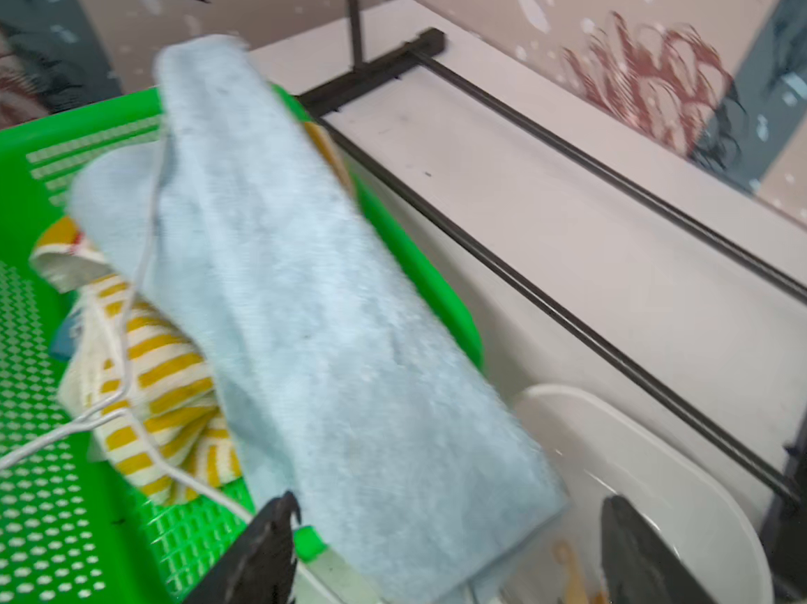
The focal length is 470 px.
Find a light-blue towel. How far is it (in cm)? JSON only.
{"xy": [368, 421], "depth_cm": 22.1}
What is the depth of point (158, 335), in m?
0.275
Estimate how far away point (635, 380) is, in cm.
37.8
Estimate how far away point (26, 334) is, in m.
0.326
